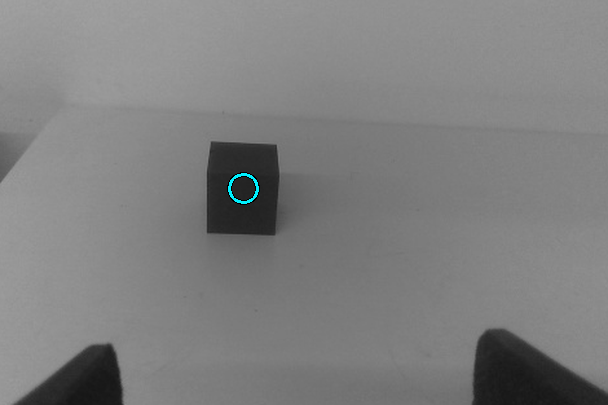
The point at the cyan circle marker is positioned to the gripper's left.
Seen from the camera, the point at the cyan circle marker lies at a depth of 41.4 cm.
